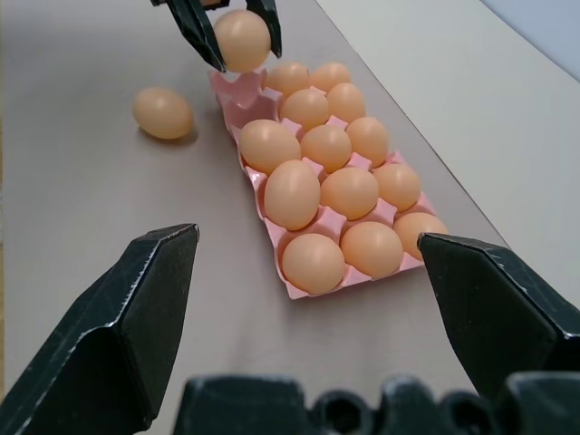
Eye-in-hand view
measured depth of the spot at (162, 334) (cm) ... 7.3
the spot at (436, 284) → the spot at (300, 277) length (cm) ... 13.1
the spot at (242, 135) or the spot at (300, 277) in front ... spot at (300, 277)
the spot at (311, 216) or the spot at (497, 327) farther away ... spot at (311, 216)
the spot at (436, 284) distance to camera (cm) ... 9.4
